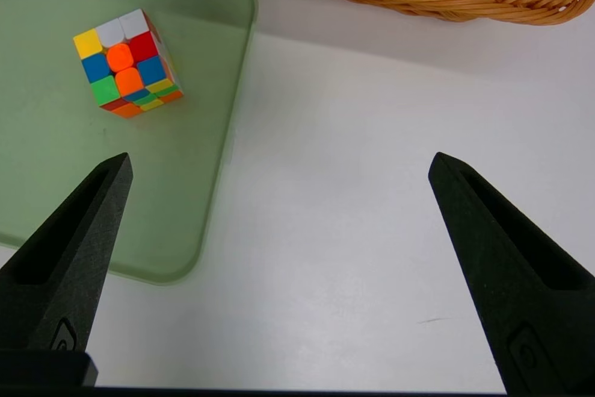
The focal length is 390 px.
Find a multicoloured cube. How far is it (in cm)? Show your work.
Pixel: (120, 48)
Edge pixels: (109, 21), (145, 111)
Apparent size = √((145 − 109)² + (111 − 21)²) = 97 px
True size ≈ 7.2 cm
Depth = focal length × true size / apparent size = 390 × 7.2 / 97 = 28.9 cm
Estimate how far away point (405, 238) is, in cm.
32.5
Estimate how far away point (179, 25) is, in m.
0.335
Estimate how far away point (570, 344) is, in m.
0.063
